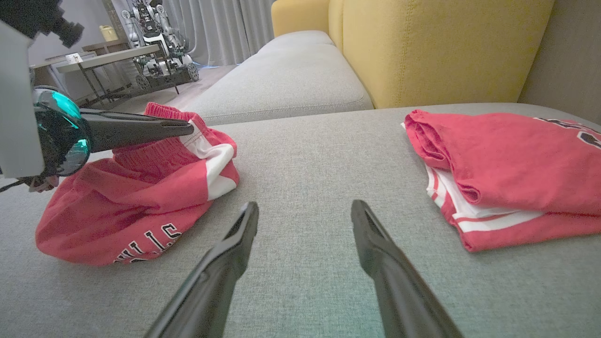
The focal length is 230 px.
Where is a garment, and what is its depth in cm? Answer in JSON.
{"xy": [124, 207], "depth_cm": 19.4}
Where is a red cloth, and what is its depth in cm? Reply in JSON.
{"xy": [520, 161], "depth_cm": 19.9}
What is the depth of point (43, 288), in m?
0.184
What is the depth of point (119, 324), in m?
0.157
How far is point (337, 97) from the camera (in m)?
0.609
